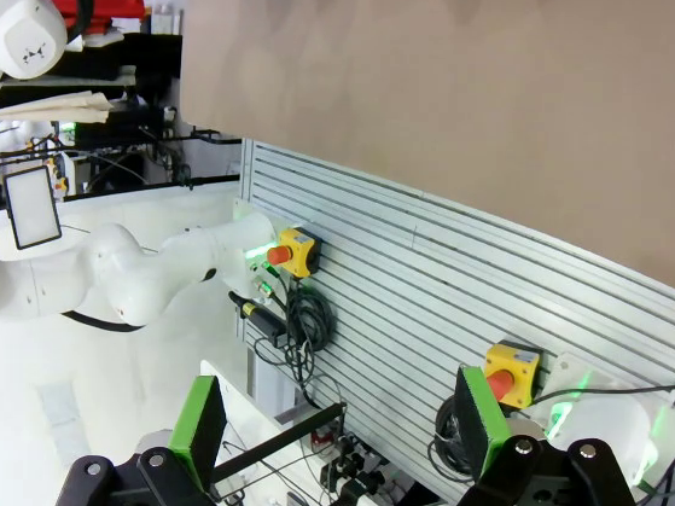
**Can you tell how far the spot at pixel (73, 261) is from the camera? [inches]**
Around 27.9 inches

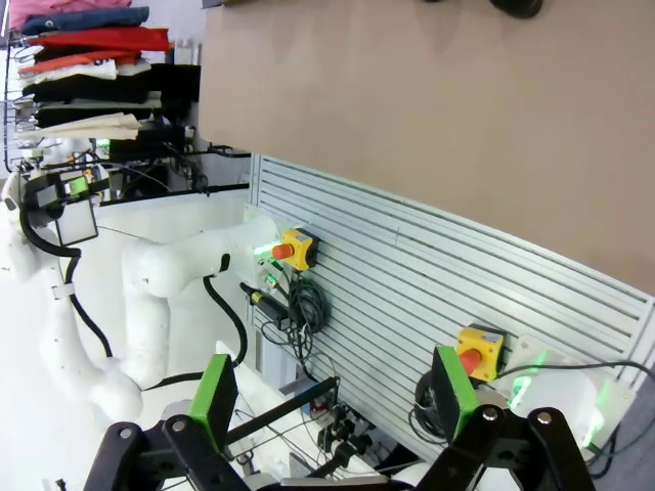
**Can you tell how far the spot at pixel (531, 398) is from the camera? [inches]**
Around 19.4 inches

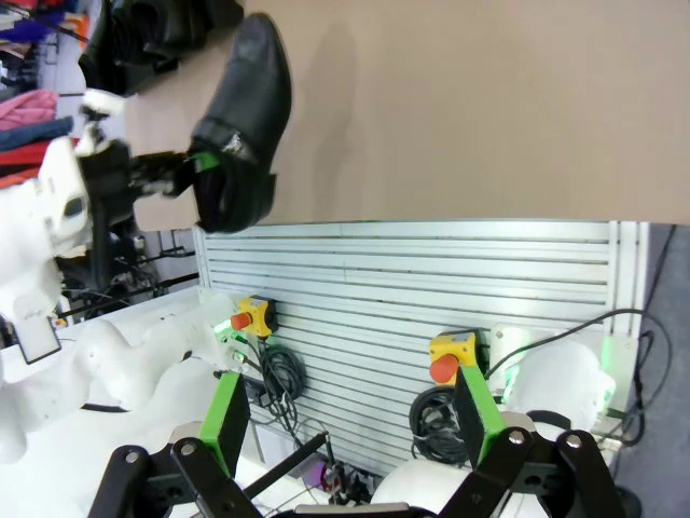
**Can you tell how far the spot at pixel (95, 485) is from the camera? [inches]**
Around 59.1 inches

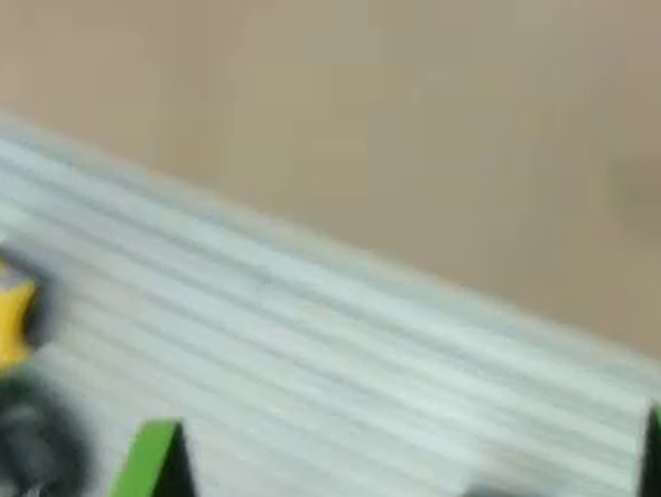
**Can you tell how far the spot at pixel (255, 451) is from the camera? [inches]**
Around 27.4 inches

